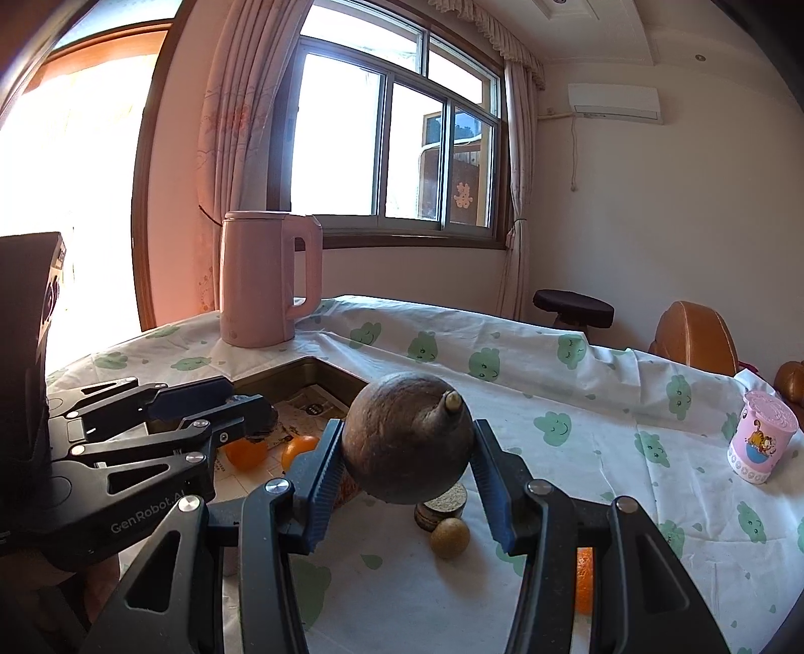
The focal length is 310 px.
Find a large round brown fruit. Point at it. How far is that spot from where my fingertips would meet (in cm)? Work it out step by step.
Where the fingertips would meet: pixel (408, 431), depth ≈ 12.9 cm
Large round brown fruit: pixel (408, 436), depth ≈ 9.0 cm
Forward = object depth - fingertip depth = 9.0 - 12.9 = -3.9 cm
Right of the fingertips ≈ 0.0 cm
Down from the fingertips ≈ -0.9 cm
Total distance = sqrt(forward^2 + right^2 + down^2) = sqrt((-3.9)^2 + 0.0^2 + (-0.9)^2) = 4.0 cm
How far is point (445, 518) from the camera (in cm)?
17.3
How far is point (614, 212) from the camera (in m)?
1.80
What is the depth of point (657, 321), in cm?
175.1
